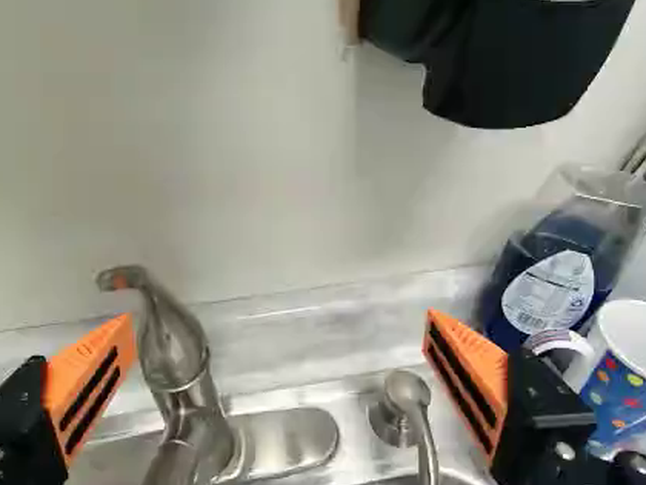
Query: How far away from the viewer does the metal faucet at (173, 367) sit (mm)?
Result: approximately 233 millimeters
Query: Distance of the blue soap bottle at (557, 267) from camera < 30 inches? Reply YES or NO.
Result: YES
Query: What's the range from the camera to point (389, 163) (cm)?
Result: approximately 32.5 centimeters
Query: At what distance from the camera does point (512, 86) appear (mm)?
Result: approximately 192 millimeters
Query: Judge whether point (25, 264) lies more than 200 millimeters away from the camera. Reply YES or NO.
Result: YES
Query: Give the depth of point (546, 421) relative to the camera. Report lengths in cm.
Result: approximately 11.1 centimeters
